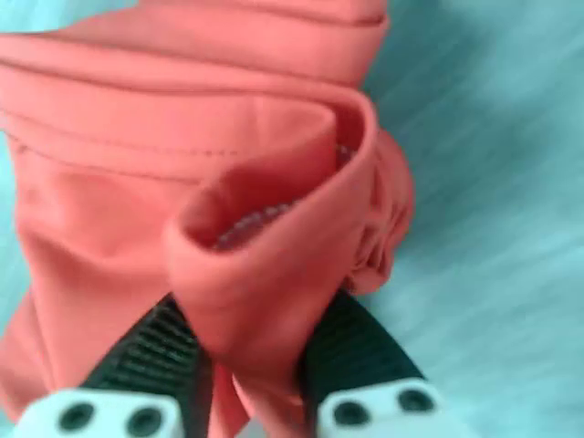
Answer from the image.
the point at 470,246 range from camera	116 millimetres.
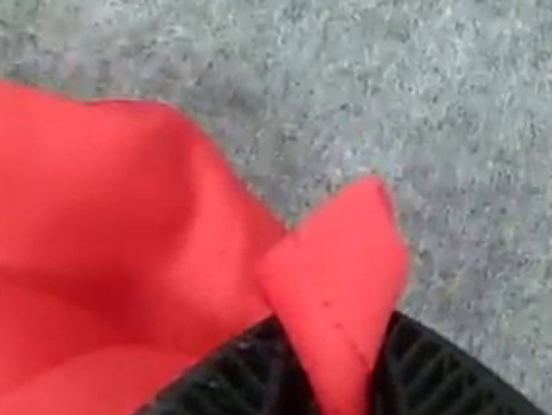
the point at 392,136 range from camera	168 millimetres.
